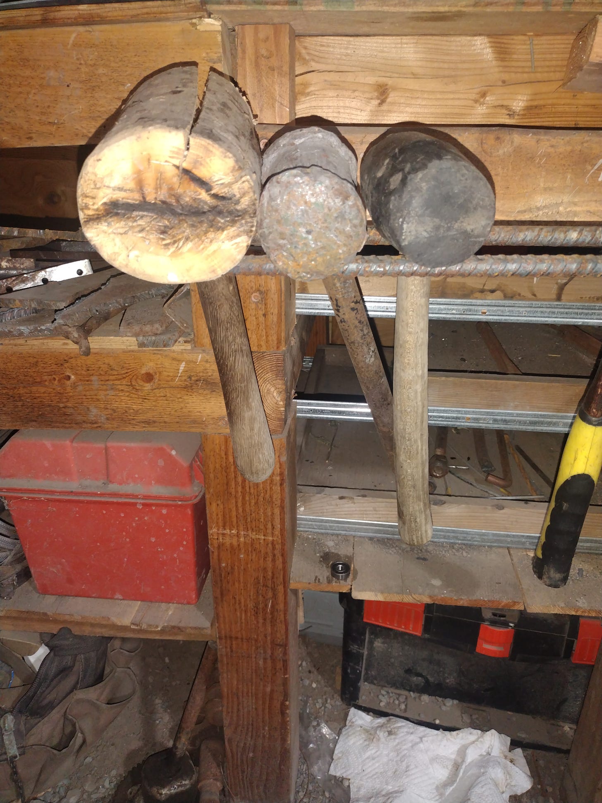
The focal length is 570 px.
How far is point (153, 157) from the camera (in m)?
0.386
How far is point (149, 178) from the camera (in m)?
0.391
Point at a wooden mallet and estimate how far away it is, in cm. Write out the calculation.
Pixel: (427, 235)
Opposite edges: (411, 540), (427, 135)
Size in the image = sqrt((427 - 411)^2 + (540 - 135)^2) = 405 px
Real size ≈ 30.8 cm
Distance from the camera = focal length * real size / size in the image = 570 * 30.8 / 405 = 43.3 cm
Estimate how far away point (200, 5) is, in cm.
49.9
